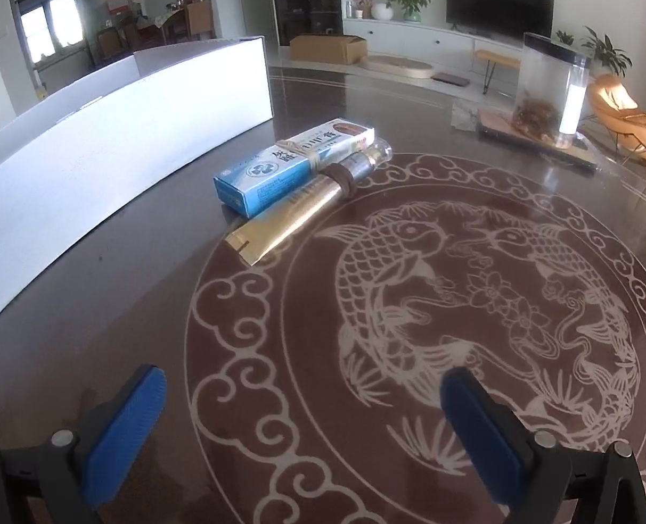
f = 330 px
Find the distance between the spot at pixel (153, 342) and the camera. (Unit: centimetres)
About 15.9 cm
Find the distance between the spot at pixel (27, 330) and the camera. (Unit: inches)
About 6.3 in
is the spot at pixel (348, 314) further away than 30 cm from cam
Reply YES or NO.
NO
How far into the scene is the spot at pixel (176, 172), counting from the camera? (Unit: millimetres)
About 280 mm
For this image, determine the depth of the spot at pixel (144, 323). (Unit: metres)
About 0.167 m
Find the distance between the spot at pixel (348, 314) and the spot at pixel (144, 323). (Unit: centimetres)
About 11.6 cm
